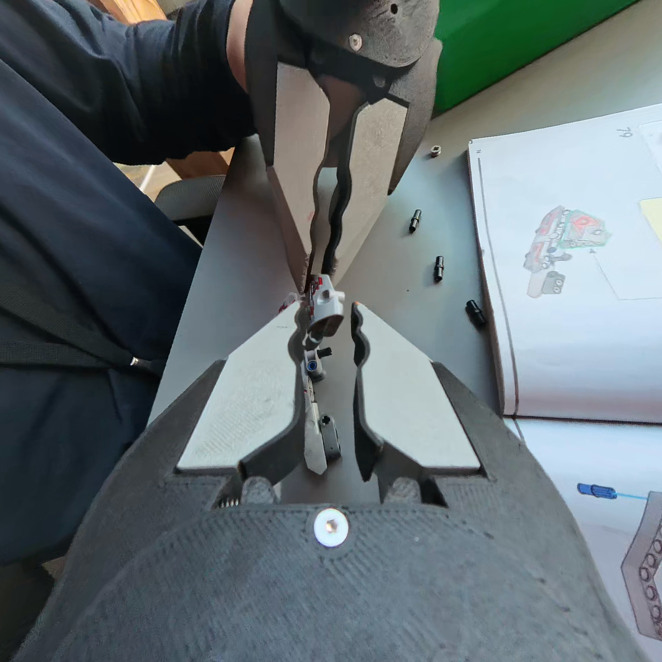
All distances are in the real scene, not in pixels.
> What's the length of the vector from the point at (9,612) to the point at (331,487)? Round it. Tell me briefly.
0.37 m or so.
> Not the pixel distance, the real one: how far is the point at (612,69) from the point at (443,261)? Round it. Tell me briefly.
Around 0.19 m.
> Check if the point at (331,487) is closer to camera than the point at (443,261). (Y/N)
Y
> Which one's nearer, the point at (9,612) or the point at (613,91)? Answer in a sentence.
The closer one is the point at (613,91).
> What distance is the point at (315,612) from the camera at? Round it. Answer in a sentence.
It's about 0.04 m away.
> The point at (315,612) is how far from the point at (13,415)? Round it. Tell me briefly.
~0.25 m
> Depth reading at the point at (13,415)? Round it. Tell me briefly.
Maybe 0.18 m.
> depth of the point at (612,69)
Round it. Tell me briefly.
Maybe 0.20 m.
